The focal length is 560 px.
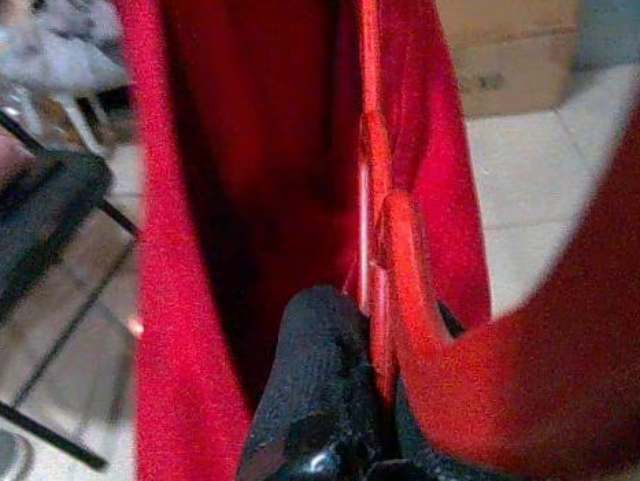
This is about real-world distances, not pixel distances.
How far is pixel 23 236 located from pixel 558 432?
0.895m

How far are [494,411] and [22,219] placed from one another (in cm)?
91.7

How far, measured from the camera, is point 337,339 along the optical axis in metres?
0.076

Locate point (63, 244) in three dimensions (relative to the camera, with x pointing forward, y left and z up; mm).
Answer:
(865, 396, -7)

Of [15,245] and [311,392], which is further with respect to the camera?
[15,245]

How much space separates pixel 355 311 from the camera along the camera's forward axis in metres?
0.088

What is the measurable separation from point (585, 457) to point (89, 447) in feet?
3.680

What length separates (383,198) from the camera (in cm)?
9.4

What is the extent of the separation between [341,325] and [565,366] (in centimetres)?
3.2

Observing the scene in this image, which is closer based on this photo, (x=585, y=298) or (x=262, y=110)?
(x=585, y=298)

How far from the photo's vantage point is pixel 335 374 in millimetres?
69

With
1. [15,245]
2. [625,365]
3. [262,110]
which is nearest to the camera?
[625,365]

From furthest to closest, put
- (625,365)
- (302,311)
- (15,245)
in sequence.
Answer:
(15,245), (302,311), (625,365)

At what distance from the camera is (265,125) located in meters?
0.177

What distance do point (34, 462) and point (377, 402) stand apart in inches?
46.17

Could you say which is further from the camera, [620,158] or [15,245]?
[15,245]

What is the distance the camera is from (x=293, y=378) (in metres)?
0.069

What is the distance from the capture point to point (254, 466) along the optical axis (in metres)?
0.061

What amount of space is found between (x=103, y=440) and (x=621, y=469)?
1.113m

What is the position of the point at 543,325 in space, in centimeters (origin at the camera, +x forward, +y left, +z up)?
(6.2, -2.5, -1.0)

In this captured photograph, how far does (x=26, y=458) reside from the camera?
103.9cm

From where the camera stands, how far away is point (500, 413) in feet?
0.204

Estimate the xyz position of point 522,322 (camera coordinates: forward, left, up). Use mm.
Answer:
(64, -24, -10)
